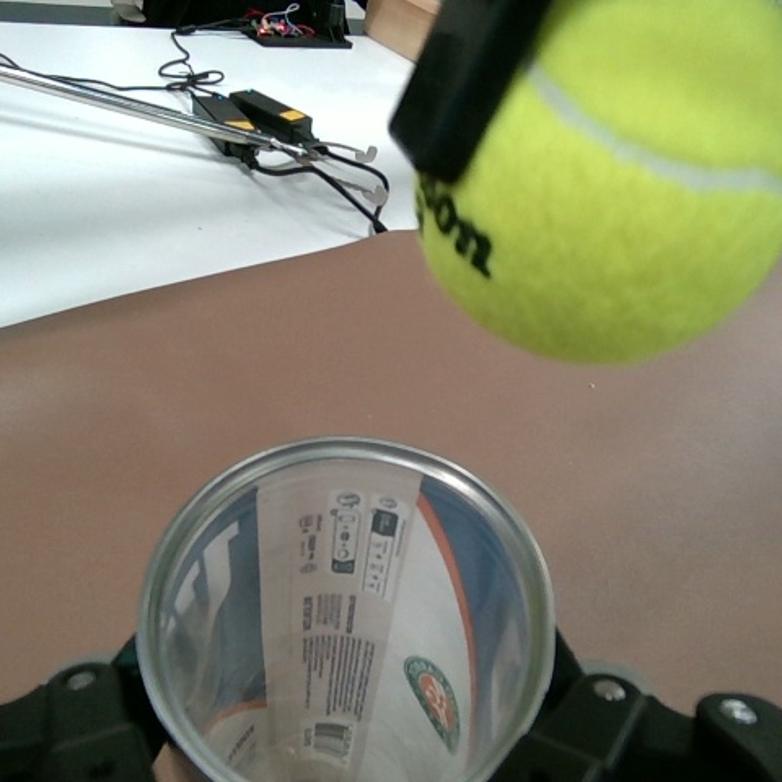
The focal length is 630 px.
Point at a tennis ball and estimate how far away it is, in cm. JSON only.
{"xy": [636, 186], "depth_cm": 10.3}
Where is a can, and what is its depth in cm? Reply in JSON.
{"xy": [346, 623], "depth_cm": 17.3}
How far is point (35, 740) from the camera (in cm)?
10.0
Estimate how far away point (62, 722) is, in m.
0.098
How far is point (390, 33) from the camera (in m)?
1.212
